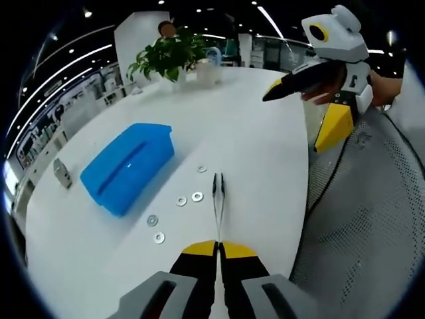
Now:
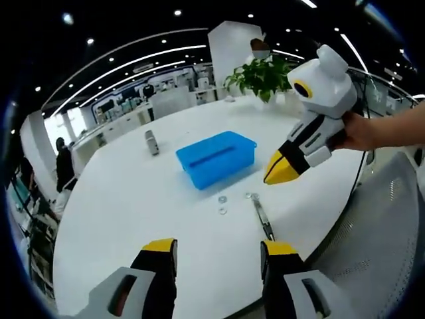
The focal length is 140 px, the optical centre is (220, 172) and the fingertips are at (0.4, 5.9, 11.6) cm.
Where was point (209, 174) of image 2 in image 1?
[125, 190]
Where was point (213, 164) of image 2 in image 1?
[126, 174]
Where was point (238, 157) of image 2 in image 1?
[154, 151]
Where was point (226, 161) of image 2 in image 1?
[141, 163]
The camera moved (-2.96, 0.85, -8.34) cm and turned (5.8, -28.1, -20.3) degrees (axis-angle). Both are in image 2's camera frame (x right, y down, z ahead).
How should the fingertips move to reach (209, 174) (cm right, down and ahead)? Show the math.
Match in image 1: (125, 190)
Lens distortion: too large to triangulate
Depth by eye ≈ 28.4 cm
Right of the camera = (x − centre x) × depth ÷ focal length = (209 − 220) × 28.4 ÷ 140 = -2.2 cm
Down from the camera = (y − centre y) × depth ÷ focal length = (174 − 172) × 28.4 ÷ 140 = 0.4 cm
Offset = (right, down, depth) − fingertips = (-2.2, 0.4, 28.4) − (0.4, 5.9, 11.6) = (-2.6, -5.5, 16.8) cm
Between the fingers? no
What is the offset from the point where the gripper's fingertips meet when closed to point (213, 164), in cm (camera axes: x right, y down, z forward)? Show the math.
Match in image 1: (126, 174)
Lens distortion: too large to triangulate
Depth by eye ≈ 27.7 cm
Right of the camera = (x − centre x) × depth ÷ focal length = (213 − 220) × 27.7 ÷ 140 = -1.4 cm
Down from the camera = (y − centre y) × depth ÷ focal length = (164 − 172) × 27.7 ÷ 140 = -1.6 cm
Offset = (right, down, depth) − fingertips = (-1.4, -1.6, 27.7) − (0.4, 5.9, 11.6) = (-1.8, -7.5, 16.1) cm
Between the fingers? no
